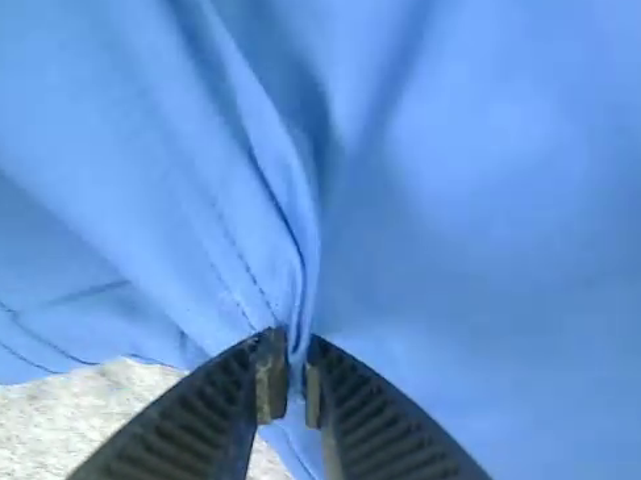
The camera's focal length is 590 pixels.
Prompt: Less than 32 cm between the lens and the surface at x=391, y=111?
Response: yes

Prompt: depth from camera for the surface at x=625, y=321
Response: 14.9 cm

Prompt: What depth would a depth sensor at the camera report for the surface at x=362, y=429?
Response: 10.1 cm

Prompt: Depth reading at the surface at x=208, y=195?
Response: 14.1 cm

Prompt: The surface at x=249, y=228 — depth?
Response: 14.1 cm

